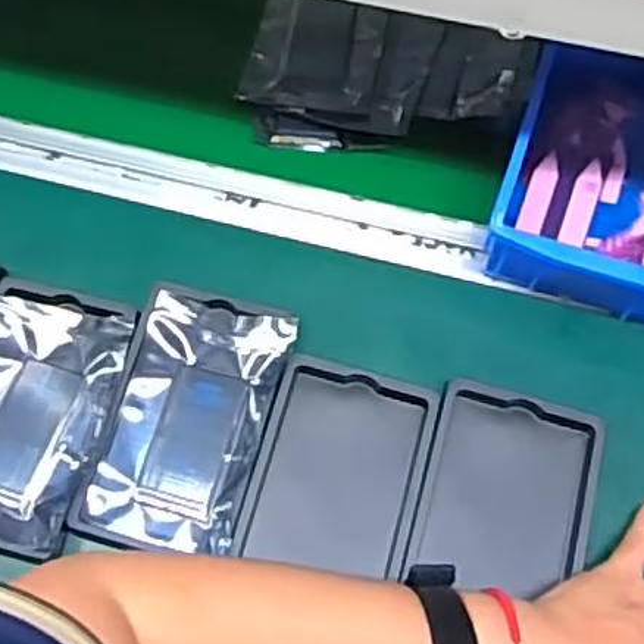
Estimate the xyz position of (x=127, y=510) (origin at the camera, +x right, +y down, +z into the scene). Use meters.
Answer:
(-0.111, 0.107, 0.495)

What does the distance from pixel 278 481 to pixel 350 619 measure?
0.374 ft

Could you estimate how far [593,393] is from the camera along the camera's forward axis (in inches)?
21.31

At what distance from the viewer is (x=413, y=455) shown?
514 mm

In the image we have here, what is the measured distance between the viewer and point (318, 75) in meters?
0.622

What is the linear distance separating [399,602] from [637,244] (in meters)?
0.280

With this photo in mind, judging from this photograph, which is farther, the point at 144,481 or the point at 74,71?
the point at 74,71

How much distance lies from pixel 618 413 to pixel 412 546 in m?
0.148

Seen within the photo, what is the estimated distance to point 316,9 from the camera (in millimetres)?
648

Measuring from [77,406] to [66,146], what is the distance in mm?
204

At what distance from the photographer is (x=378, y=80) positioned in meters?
0.619

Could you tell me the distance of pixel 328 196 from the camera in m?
0.598

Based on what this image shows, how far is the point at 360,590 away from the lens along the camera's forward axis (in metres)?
0.417

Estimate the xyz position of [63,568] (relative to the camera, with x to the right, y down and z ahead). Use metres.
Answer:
(-0.114, 0.109, 0.383)

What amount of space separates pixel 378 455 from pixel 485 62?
28.5cm

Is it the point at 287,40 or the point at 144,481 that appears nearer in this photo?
the point at 144,481

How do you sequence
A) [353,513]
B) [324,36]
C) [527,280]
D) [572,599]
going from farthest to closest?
[324,36]
[527,280]
[353,513]
[572,599]

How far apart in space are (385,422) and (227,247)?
0.161 m

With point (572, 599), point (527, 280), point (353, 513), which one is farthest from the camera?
point (527, 280)

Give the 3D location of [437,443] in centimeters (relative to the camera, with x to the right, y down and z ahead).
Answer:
(6.5, 7.0, 51.7)

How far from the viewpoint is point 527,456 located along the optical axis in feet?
1.695

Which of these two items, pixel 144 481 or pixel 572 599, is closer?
pixel 572 599

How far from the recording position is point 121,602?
37.3cm
